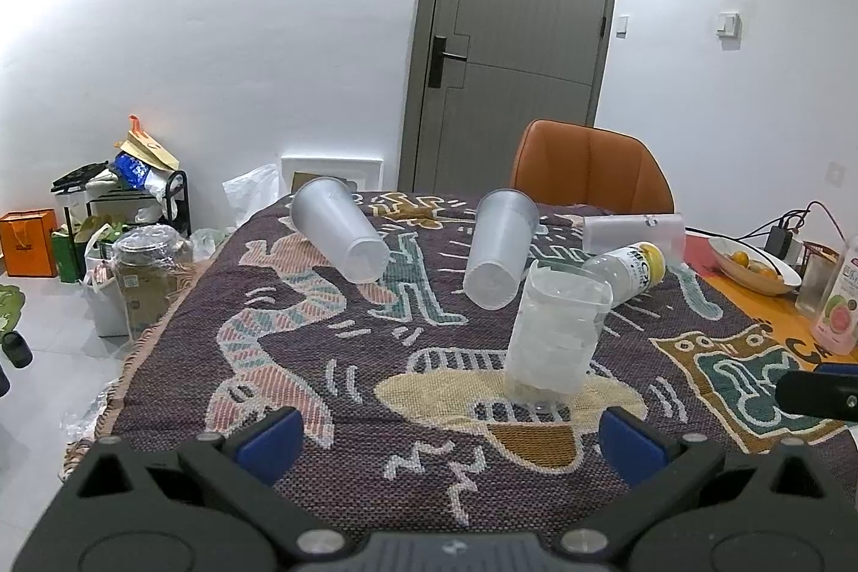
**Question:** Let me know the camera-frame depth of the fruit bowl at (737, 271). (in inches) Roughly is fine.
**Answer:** 26 in

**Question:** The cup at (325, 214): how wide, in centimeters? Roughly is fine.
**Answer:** 6 cm

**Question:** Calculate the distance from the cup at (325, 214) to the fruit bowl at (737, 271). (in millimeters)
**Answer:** 660 mm

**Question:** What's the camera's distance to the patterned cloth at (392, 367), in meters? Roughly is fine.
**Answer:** 0.36 m

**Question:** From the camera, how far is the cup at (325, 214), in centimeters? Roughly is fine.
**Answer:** 49 cm

